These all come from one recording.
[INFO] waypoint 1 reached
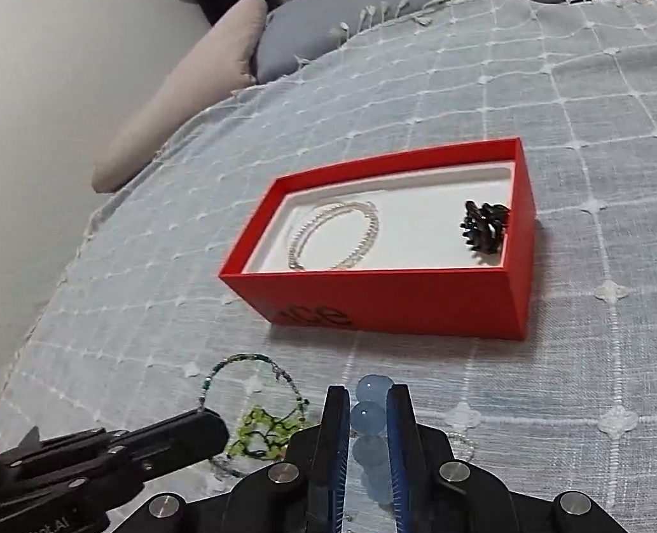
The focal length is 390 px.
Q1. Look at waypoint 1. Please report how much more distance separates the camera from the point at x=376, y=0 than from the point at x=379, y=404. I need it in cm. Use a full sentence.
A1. Taking the point at x=379, y=404 as the reference, the point at x=376, y=0 is farther away by 51.3 centimeters.

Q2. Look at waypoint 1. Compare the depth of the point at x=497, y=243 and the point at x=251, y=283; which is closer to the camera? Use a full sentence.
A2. Of the point at x=497, y=243 and the point at x=251, y=283, the one in front from the camera's view is the point at x=497, y=243.

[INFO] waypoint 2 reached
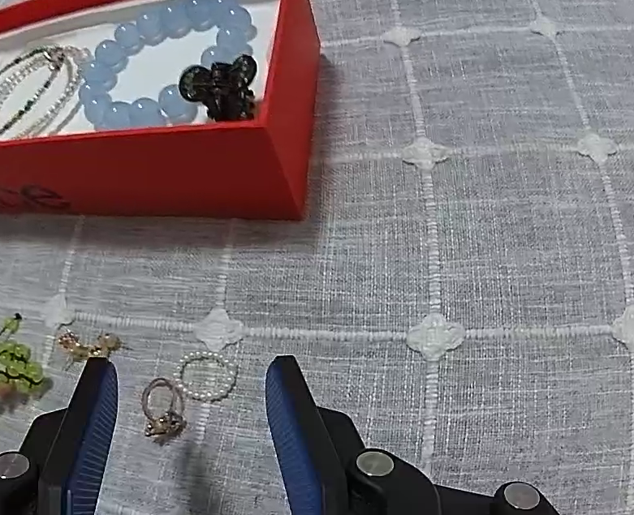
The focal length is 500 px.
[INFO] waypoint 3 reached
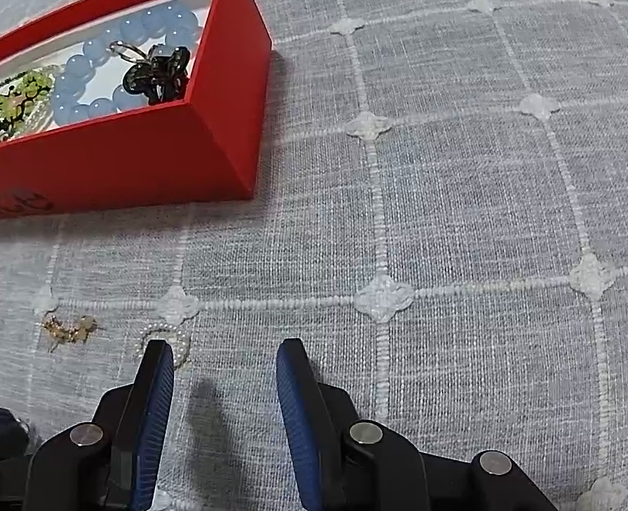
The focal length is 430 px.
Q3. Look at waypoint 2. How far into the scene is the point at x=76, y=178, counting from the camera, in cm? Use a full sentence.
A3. The point at x=76, y=178 is at a depth of 16.9 centimeters.

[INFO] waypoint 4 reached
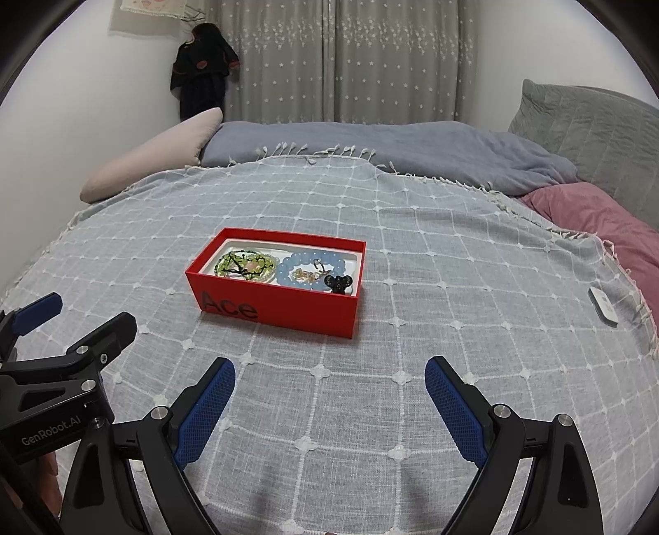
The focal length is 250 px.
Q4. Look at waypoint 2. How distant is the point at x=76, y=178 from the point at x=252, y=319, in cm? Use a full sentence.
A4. Between the point at x=252, y=319 and the point at x=76, y=178, the distance is 8.4 centimeters.

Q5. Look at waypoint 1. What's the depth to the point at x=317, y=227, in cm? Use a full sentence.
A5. The point at x=317, y=227 sits 25.8 centimeters from the camera.

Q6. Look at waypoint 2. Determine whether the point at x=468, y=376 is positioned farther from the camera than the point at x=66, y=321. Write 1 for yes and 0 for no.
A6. 0

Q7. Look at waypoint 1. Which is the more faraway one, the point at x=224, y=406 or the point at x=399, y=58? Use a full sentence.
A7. Looking at the point at x=224, y=406 and the point at x=399, y=58, the one further back is the point at x=399, y=58.

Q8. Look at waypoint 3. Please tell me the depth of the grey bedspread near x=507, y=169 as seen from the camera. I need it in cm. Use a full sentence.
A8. The image puts the grey bedspread near x=507, y=169 at a depth of 14.3 centimeters.

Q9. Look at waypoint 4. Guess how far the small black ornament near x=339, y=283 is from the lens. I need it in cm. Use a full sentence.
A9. Looking through the camera, the small black ornament near x=339, y=283 is about 23.3 centimeters away.

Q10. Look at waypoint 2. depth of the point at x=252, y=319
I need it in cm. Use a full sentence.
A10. The point at x=252, y=319 has a depth from the camera of 16.8 centimeters.

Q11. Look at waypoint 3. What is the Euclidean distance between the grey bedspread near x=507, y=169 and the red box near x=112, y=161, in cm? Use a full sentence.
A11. distance from the grey bedspread near x=507, y=169 to the red box near x=112, y=161 is roughly 14.2 centimeters

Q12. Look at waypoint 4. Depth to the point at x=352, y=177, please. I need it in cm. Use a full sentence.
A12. The estimated depth of the point at x=352, y=177 from the camera is 62.5 centimeters.

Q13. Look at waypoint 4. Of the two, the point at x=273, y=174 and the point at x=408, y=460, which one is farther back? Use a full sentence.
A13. As for the point at x=273, y=174 and the point at x=408, y=460, the farther away is the point at x=273, y=174.

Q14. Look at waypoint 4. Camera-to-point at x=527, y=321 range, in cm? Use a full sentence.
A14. The distance from the camera to the point at x=527, y=321 is 25.9 centimeters.

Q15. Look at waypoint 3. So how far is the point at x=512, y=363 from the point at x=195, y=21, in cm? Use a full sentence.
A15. The estimated distance from the point at x=195, y=21 to the point at x=512, y=363 is 16.9 centimeters.

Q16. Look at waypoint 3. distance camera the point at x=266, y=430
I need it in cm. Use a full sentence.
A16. From the lens, the point at x=266, y=430 is about 12.7 centimeters away.

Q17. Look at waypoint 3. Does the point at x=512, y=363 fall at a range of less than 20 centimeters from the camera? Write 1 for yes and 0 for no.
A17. 1

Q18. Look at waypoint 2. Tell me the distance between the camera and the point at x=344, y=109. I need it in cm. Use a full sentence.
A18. The point at x=344, y=109 appears at a camera distance of 20.0 centimeters.

